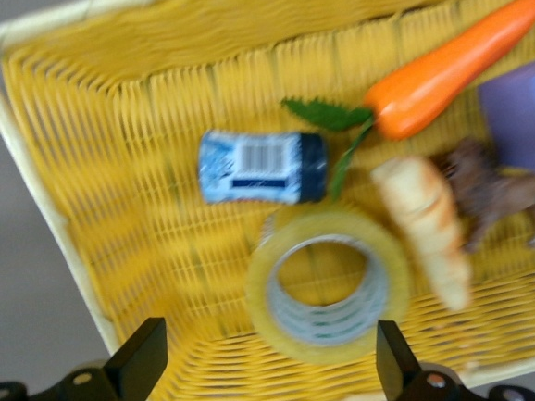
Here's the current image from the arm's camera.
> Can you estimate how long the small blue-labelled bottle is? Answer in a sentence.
The estimate for the length of the small blue-labelled bottle is 7.8 centimetres.
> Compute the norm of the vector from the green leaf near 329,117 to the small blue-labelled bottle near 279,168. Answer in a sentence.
The distance from the green leaf near 329,117 to the small blue-labelled bottle near 279,168 is 5.2 centimetres.
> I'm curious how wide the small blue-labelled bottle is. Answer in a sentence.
The width of the small blue-labelled bottle is 4.0 centimetres.
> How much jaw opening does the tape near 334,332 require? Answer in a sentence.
From the image, the width of the tape near 334,332 is estimated at 11.0 centimetres.
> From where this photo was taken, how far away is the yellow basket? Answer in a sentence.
The camera is separated from the yellow basket by 22.9 centimetres.
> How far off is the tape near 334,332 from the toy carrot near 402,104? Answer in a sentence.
The direct distance between the toy carrot near 402,104 and the tape near 334,332 works out to 16.6 centimetres.
